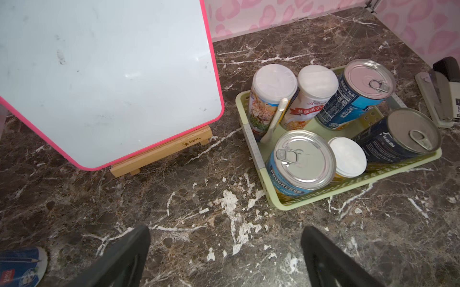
Measured from the camera, the pale green basket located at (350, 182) is 260 millimetres away.
The TCP must translate sideways to align with the pale green basket, by 203 millimetres right.
